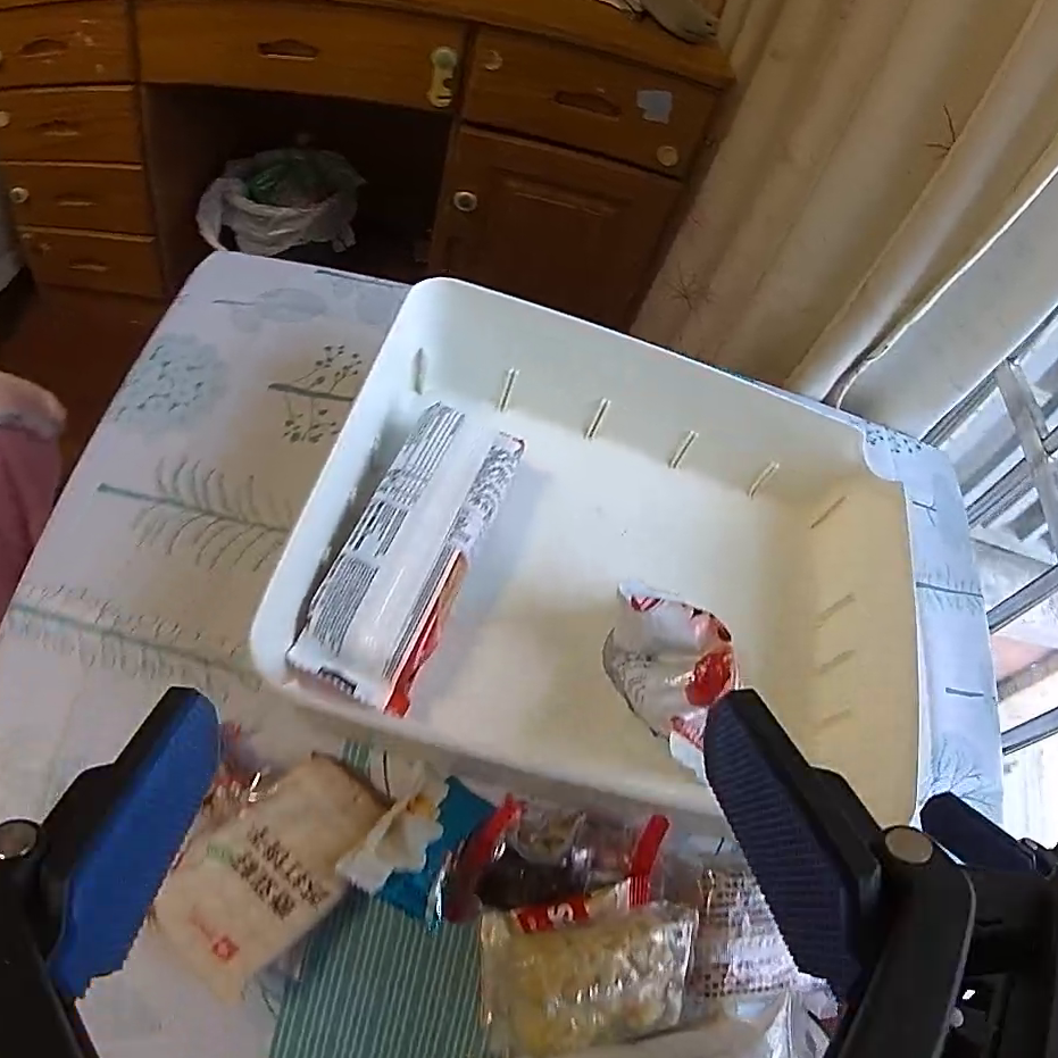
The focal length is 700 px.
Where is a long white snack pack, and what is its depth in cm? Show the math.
Position in the image: (385, 596)
Endpoints: (354, 530), (462, 580)
Apparent span = √((462 - 354)² + (580 - 530)²) = 119 px
Physical span ≈ 5.9 cm
Depth = focal length × physical span / apparent span = 700 × 5.9 / 119 = 34.7 cm
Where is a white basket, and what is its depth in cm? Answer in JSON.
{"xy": [714, 488], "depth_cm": 44.4}
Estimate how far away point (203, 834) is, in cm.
26.4
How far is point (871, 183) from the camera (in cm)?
39.6
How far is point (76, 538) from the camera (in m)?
0.362
